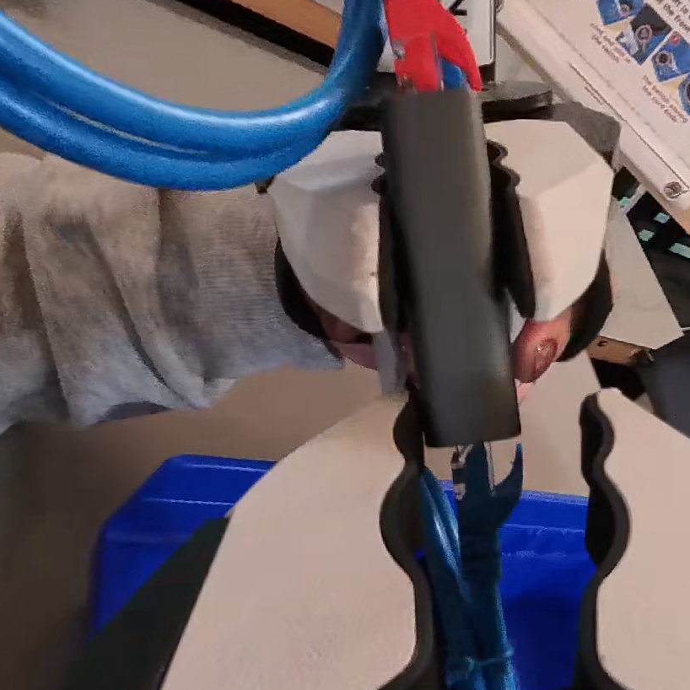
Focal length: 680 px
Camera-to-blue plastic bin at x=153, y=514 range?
28.0 centimetres
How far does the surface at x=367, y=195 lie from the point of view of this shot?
12.7 centimetres
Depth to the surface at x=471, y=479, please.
12.2 centimetres
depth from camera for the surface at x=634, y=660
6.4 centimetres
